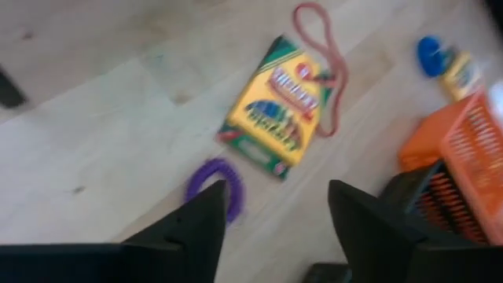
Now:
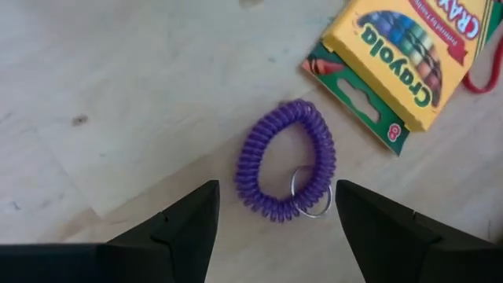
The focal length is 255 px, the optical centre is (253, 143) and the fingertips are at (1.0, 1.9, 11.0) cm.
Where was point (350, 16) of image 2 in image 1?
[240, 106]
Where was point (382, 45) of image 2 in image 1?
[261, 119]
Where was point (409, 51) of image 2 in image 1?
[278, 120]
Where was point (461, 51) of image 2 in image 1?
[310, 115]
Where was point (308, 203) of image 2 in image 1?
[232, 219]
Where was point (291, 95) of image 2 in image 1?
[212, 155]
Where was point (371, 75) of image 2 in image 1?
[258, 137]
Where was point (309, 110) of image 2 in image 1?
[223, 163]
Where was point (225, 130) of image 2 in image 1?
[172, 182]
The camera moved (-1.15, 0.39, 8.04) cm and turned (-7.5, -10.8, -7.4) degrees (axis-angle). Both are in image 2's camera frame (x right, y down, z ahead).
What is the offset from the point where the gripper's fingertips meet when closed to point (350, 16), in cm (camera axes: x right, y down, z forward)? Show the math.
Match in image 1: (240, 106)
Lens distortion: small
With the camera's turn undone = (240, 106) rotated by (7.5, 10.8, 7.4) degrees = (296, 72)
Parallax in y = 72 - 16 = 56 px
Pixels from centre = 72 - 143 = -71 px
Depth = (focal length * move down - pixels from centre * move ahead) / parallax = (255 * 0.39 - (-71) * 8.04) / 56 = (99.45 - (-570.84)) / 56 = 670.29 / 56 = 12.0 cm
Right of the camera = (x - centre x) * depth / focal length = (350 - 253) * 12.0 / 255 = 4.6 cm
Down from the camera = (y - centre y) * depth / focal length = (16 - 143) * 12.0 / 255 = -6.0 cm
Offset = (right, down, depth) - fingertips = (4.6, -6.0, 12.0) - (1.0, 1.9, 11.0) = (3.6, -7.9, 1.0) cm
If I closed now, would that point be between the fingertips? no
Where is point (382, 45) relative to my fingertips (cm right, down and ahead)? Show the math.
Match in image 1: (261, 119)
Lens distortion: small
With the camera's turn undone = (261, 119) rotated by (7.5, 10.8, 7.4) degrees = (316, 88)
Parallax in x = 316 - 382 = -66 px
Pixels from centre = 316 - 253 = 63 px
Depth = (focal length * move right - pixels from centre * move ahead) / parallax = (255 * (-1.15) - 63 * 8.04) / (-66) = (-293.25 - 506.52) / (-66) = -799.77 / (-66) = 12.1 cm
Right of the camera = (x - centre x) * depth / focal length = (382 - 253) * 12.1 / 255 = 6.1 cm
Down from the camera = (y - centre y) * depth / focal length = (45 - 143) * 12.1 / 255 = -4.7 cm
Offset = (right, down, depth) - fingertips = (6.1, -4.7, 12.1) - (1.0, 1.9, 11.0) = (5.1, -6.6, 1.1) cm
If I closed now, would that point be between the fingertips? no
